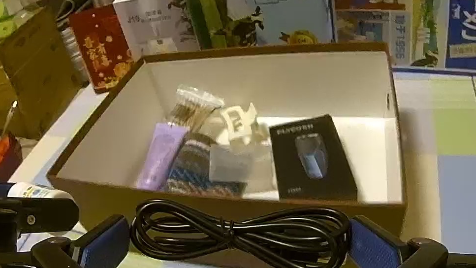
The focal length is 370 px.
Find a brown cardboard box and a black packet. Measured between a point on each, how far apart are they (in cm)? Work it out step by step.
Brown cardboard box: pixel (27, 67), depth ~ 114.2 cm
Black packet: pixel (311, 165), depth ~ 38.2 cm
Offset across the image ~ 87.0 cm
Depth offset = 114.2 - 38.2 = 76.0 cm
Total distance = sqrt(offset across the image**2 + depth offset**2) = sqrt(87.0**2 + 76.0**2) = 115.5 cm
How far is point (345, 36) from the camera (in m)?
0.55
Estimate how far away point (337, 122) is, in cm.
49.1
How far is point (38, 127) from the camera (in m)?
1.19
